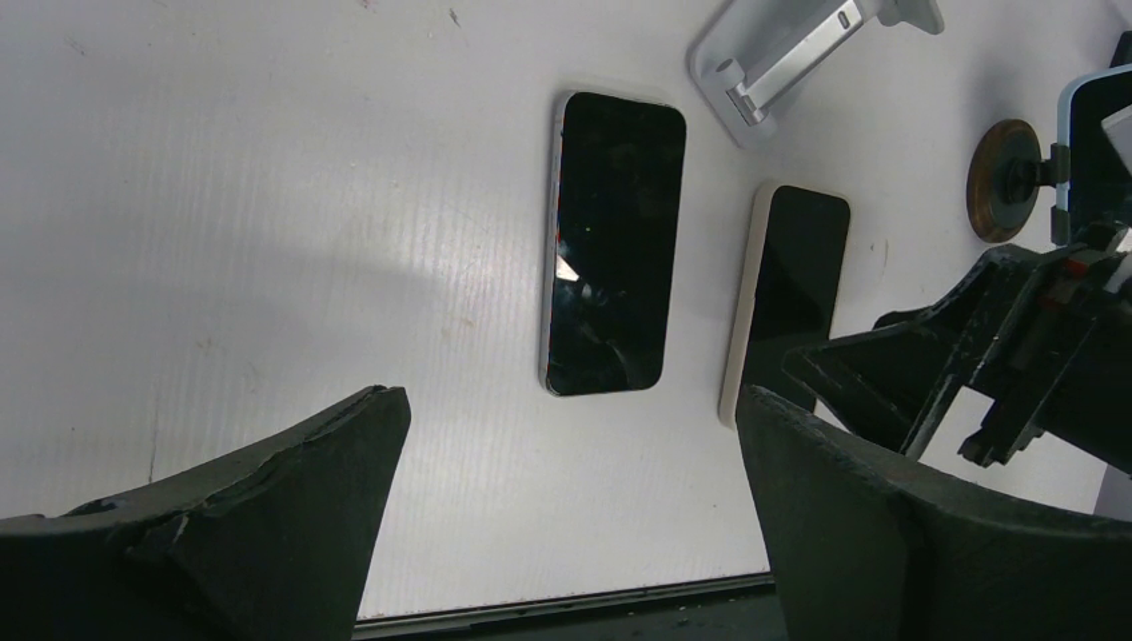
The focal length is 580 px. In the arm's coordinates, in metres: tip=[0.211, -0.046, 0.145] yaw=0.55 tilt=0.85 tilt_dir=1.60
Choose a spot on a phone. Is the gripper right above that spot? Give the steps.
Phone: at (618, 136)
Going straight down, the gripper lands at: (432, 325)
Offset right in the picture ≈ 0.089 m
Offset up in the picture ≈ 0.085 m
Picture right, in the arm's axes = (cos(yaw), sin(yaw)) = (cos(0.55), sin(0.55)) = (0.853, 0.523)
Picture up, in the arm's axes = (-sin(yaw), cos(yaw)) = (-0.523, 0.853)
Move = offset right × picture right + offset up × picture up = 0.089 × (0.853, 0.523) + 0.085 × (-0.523, 0.853) = (0.031, 0.119) m
Goal = tip + move = (0.211, -0.046) + (0.031, 0.119) = (0.242, 0.073) m
Distance to move = √(0.031² + 0.119²) = 0.123 m
Lined up (within 0.02 m)? 0.123 ≥ 0.02, so no
